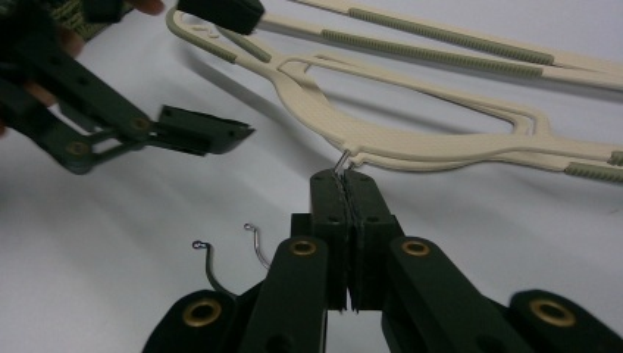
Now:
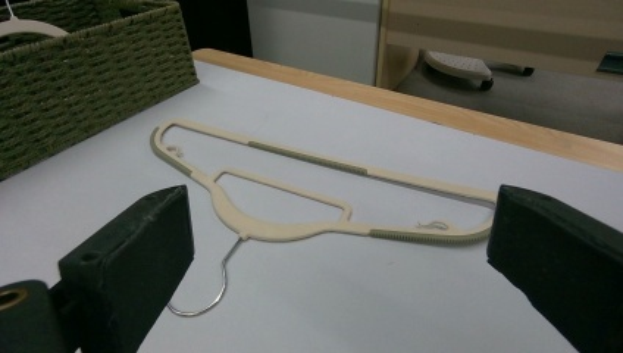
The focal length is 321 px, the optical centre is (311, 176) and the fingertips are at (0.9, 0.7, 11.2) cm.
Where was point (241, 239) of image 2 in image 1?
[348, 152]
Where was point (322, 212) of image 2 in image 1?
[480, 125]
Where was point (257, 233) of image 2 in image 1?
[377, 144]
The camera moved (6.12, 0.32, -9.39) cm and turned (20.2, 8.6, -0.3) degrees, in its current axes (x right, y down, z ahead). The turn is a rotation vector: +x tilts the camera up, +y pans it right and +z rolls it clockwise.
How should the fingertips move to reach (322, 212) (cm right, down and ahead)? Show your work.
Same point in image 1: (480, 125)
Lens distortion: small
Corrected for the turn = (480, 125) rotated by (-20.2, -8.6, 0.3) degrees = (423, 240)
Disparity in x = 423 - 322 = 101 px
Pixels from centre = 423 - 311 = 112 px
Depth = (focal length * move right - pixels from centre * move ahead) / disparity = (321 * 6.12 - 112 * (-9.39)) / 101 = (1964.52 - (-1051.68)) / 101 = 3016.2 / 101 = 29.9 cm
Right of the camera = (x - centre x) * depth / focal length = (322 - 311) * 29.9 / 321 = 1.0 cm
Down from the camera = (y - centre y) * depth / focal length = (212 - 176) * 29.9 / 321 = 3.4 cm
Offset = (right, down, depth) - fingertips = (1.0, 3.4, 29.9) - (0.9, 0.7, 11.2) = (0.1, 2.7, 18.7) cm
Between the fingers? no
